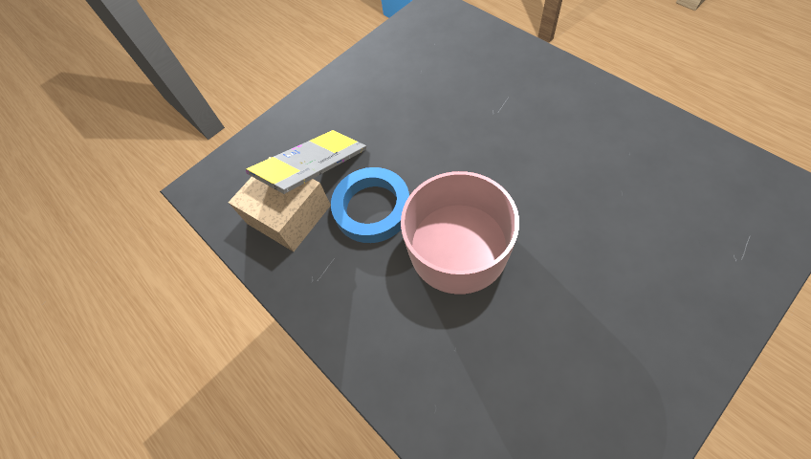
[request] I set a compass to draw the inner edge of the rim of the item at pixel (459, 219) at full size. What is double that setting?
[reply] Around 13.1 cm.
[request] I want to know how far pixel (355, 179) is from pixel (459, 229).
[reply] Around 16.7 cm.
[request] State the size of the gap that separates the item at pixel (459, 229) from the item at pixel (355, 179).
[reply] Around 1.4 cm.
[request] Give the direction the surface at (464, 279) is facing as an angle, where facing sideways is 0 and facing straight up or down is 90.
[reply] Around 2°.
